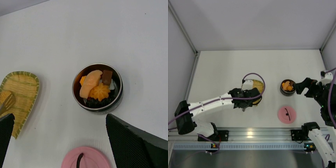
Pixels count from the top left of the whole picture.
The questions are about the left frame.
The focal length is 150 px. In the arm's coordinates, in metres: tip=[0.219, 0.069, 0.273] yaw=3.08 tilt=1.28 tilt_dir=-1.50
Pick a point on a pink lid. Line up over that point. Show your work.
Pink lid: at (98, 167)
Going straight down, the gripper lands at: (104, 139)
Offset right in the picture ≈ -0.018 m
Offset up in the picture ≈ -0.063 m
Picture right, in the arm's axes = (cos(yaw), sin(yaw)) = (cos(3.08), sin(3.08)) = (-0.998, 0.062)
Picture up, in the arm's axes = (-sin(yaw), cos(yaw)) = (-0.062, -0.998)
Move = offset right × picture right + offset up × picture up = -0.018 × (-0.998, 0.062) + (-0.063) × (-0.062, -0.998) = (0.022, 0.062) m
Goal = tip + move = (0.219, 0.069) + (0.022, 0.062) = (0.241, 0.131) m
Distance to move = √(0.022² + 0.062²) = 0.066 m
Lined up before moving (within 0.02 m)? 0.066 ≥ 0.02, so no
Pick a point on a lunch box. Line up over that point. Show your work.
Lunch box: at (98, 110)
Going straight down, the gripper lands at: (104, 139)
Offset right in the picture ≈ -0.001 m
Offset up in the picture ≈ 0.058 m
Picture right, in the arm's axes = (cos(yaw), sin(yaw)) = (cos(3.08), sin(3.08)) = (-0.998, 0.062)
Picture up, in the arm's axes = (-sin(yaw), cos(yaw)) = (-0.062, -0.998)
Move = offset right × picture right + offset up × picture up = -0.001 × (-0.998, 0.062) + 0.058 × (-0.062, -0.998) = (-0.003, -0.058) m
Goal = tip + move = (0.219, 0.069) + (-0.003, -0.058) = (0.216, 0.011) m
Distance to move = √((-0.003)² + (-0.058)²) = 0.058 m
Lined up before moving (within 0.02 m)? 0.058 ≥ 0.02, so no
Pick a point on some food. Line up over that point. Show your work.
Food: at (91, 83)
Going straight down, the gripper lands at: (104, 139)
Offset right in the picture ≈ -0.009 m
Offset up in the picture ≈ 0.124 m
Picture right, in the arm's axes = (cos(yaw), sin(yaw)) = (cos(3.08), sin(3.08)) = (-0.998, 0.062)
Picture up, in the arm's axes = (-sin(yaw), cos(yaw)) = (-0.062, -0.998)
Move = offset right × picture right + offset up × picture up = -0.009 × (-0.998, 0.062) + 0.124 × (-0.062, -0.998) = (0.001, -0.124) m
Goal = tip + move = (0.219, 0.069) + (0.001, -0.124) = (0.220, -0.055) m
Distance to move = √(0.001² + (-0.124)²) = 0.124 m
Lined up before moving (within 0.02 m)? 0.124 ≥ 0.02, so no
